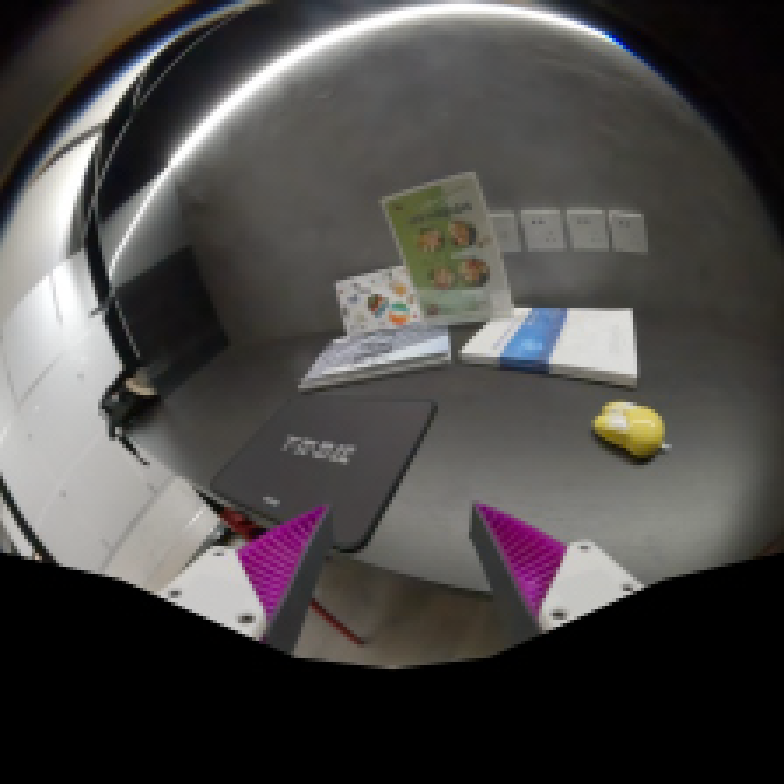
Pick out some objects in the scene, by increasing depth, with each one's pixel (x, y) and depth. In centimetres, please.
1. yellow computer mouse: [635, 428]; 24.7 cm
2. black mouse pad: [344, 453]; 39.9 cm
3. white and blue book: [596, 344]; 41.3 cm
4. white wall socket: [586, 229]; 47.0 cm
5. white wall socket: [544, 229]; 51.6 cm
6. white wall socket: [505, 225]; 54.9 cm
7. magazine: [442, 232]; 55.1 cm
8. white and blue book: [355, 358]; 63.4 cm
9. white patterned card: [383, 299]; 73.9 cm

